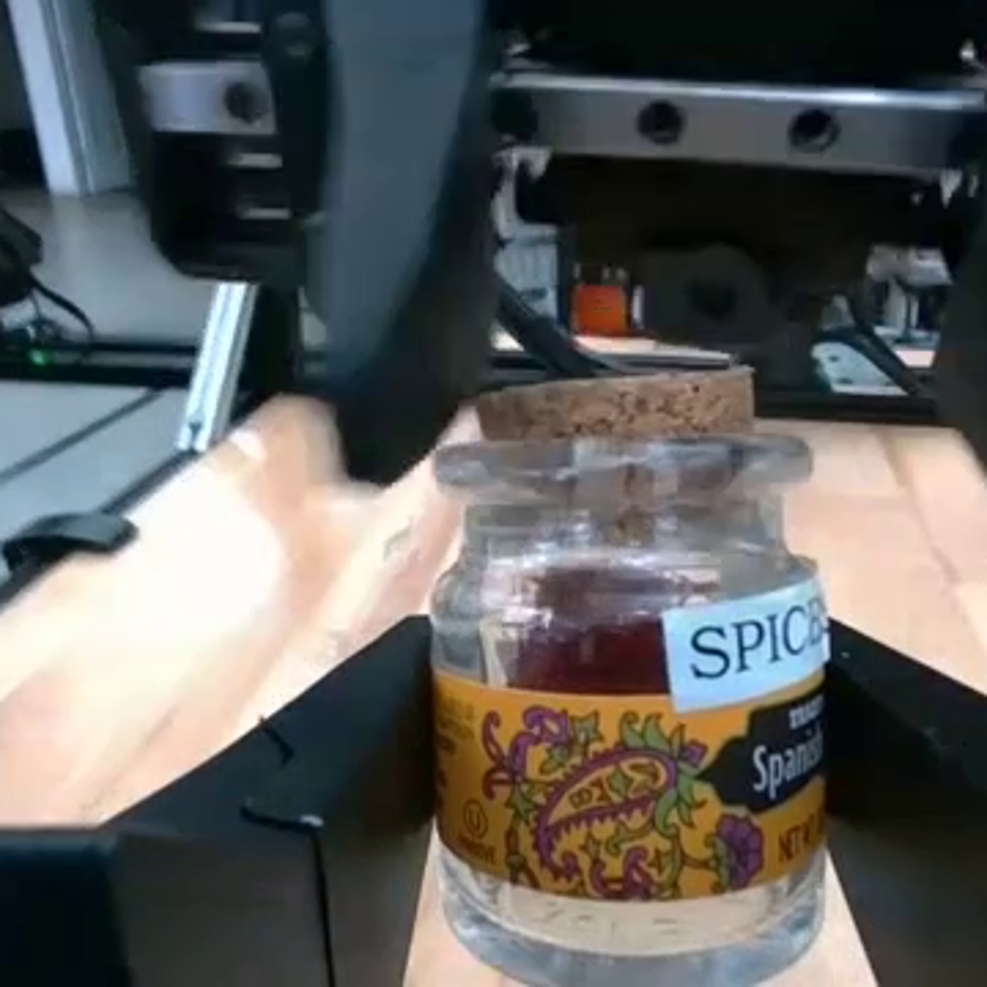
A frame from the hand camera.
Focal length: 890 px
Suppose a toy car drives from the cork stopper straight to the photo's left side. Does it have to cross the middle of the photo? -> yes
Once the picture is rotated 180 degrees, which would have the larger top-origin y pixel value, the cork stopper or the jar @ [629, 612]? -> the cork stopper
